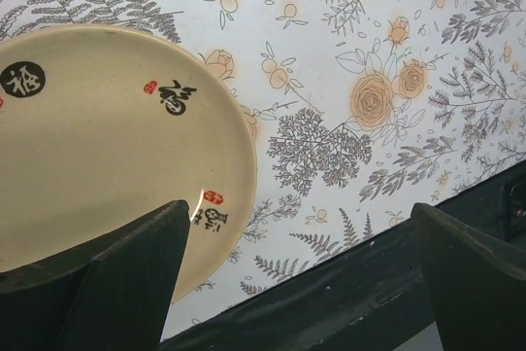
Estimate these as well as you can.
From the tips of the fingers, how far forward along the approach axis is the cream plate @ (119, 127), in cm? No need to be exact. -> 6 centimetres.
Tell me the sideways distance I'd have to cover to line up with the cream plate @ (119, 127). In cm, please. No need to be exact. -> It comes to 9 centimetres left.
